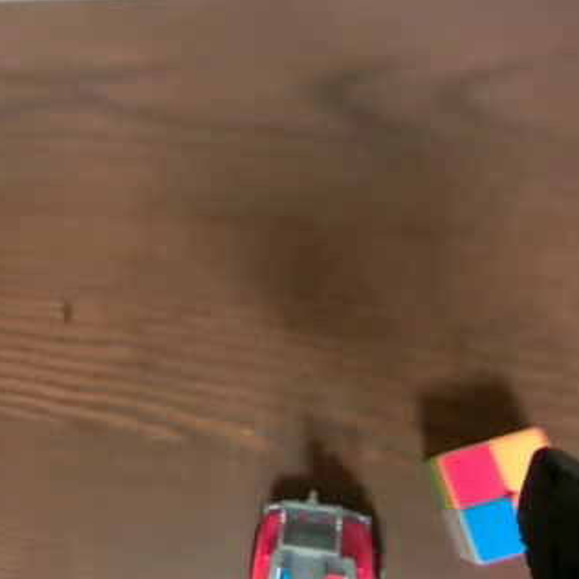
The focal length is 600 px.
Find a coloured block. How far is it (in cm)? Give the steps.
Location: (468, 468)
Opposite edges: (461, 449), (479, 502)
Span in pixels = sqrt((479 - 461)^2 + (502 - 449)^2) = 56 px
Physical span: about 2.5 cm
Distance = focal length * physical span / span in pixels = 600 * 2.5 / 56 = 26.8 cm
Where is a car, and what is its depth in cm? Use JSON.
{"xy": [312, 561], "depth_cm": 24.7}
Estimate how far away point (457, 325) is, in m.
0.353
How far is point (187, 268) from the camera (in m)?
0.395
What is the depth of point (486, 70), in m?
0.411
